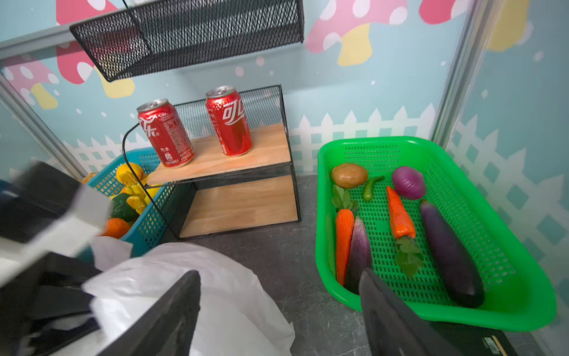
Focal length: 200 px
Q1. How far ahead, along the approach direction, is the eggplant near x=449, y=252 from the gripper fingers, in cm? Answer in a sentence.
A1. Moving straight along its axis, the tool tip reaches the level of the eggplant near x=449, y=252 after 16.0 cm.

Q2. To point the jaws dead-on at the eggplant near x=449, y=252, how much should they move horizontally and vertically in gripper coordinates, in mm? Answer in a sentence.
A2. To line the gripper up with the eggplant near x=449, y=252 in its own frame, it should move 270 mm right and 161 mm down.

